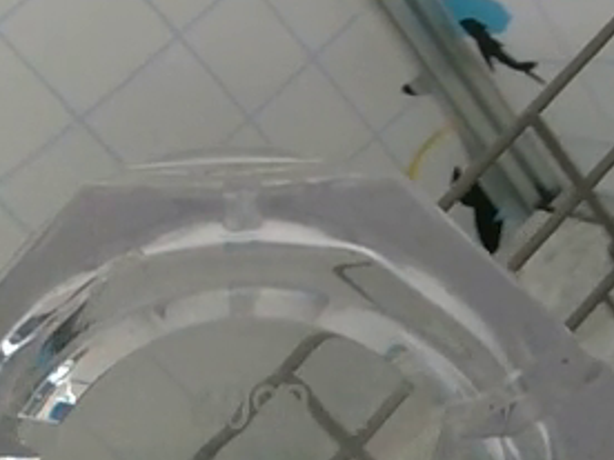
The distance between the lens and the spot at x=450, y=272 is 8.3 cm.
The distance between the lens and the spot at x=232, y=194 is 8.8 cm.
The distance between the lens and the spot at x=441, y=245 is 8.4 cm.
The distance between the lens and the spot at x=7, y=214 is 60.3 cm.
The distance between the lens and the spot at x=303, y=232 is 8.8 cm.
The distance between the lens and the spot at x=537, y=398 is 7.8 cm.
